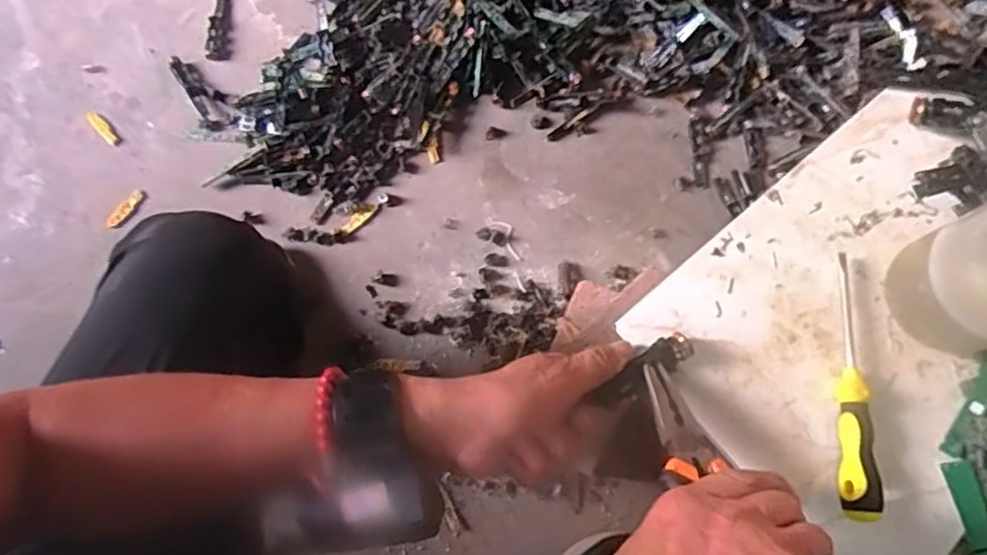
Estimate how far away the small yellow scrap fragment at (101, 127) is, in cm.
94.3
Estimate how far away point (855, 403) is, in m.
0.389
